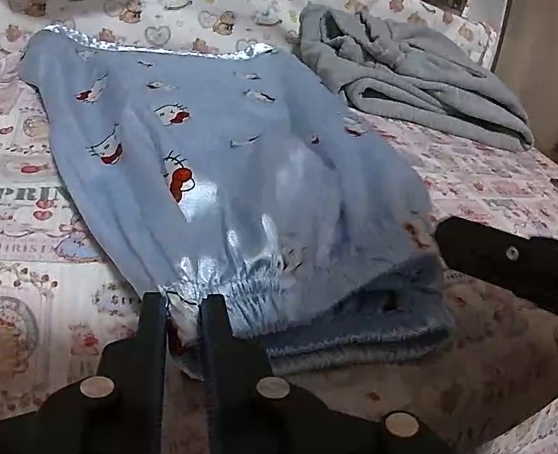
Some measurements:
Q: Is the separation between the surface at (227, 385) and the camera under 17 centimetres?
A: yep
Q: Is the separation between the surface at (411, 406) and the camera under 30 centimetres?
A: yep
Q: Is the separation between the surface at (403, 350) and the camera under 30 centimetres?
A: yep
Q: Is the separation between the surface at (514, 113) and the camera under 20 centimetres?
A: nope
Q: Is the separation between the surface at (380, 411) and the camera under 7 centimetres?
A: nope
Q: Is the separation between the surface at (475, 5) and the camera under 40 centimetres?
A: nope
